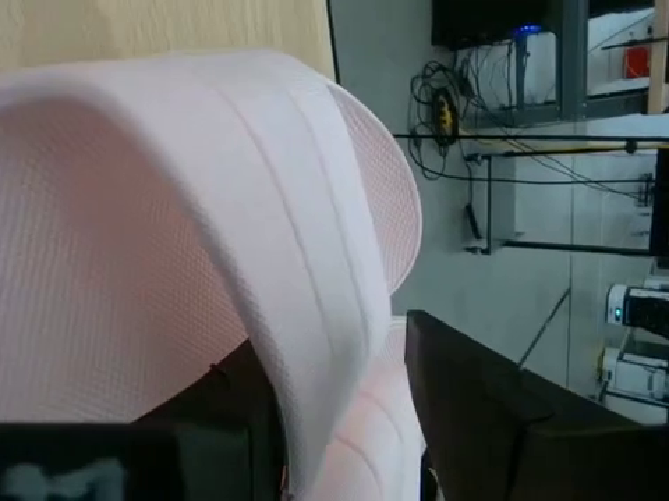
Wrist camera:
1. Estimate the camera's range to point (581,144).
221.5 centimetres.
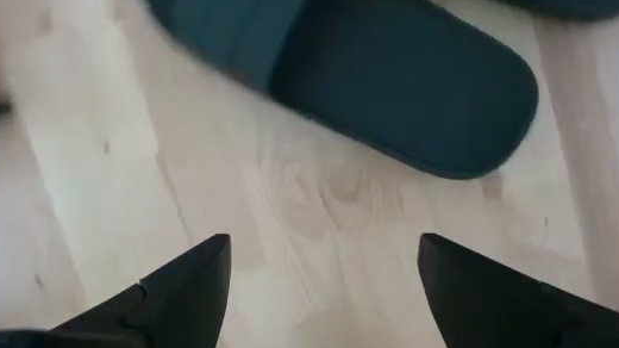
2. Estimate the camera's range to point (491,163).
22.6 centimetres.
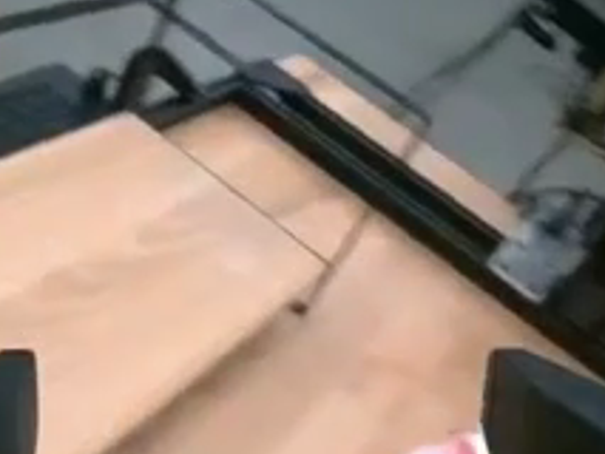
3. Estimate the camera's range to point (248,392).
58.9 centimetres.
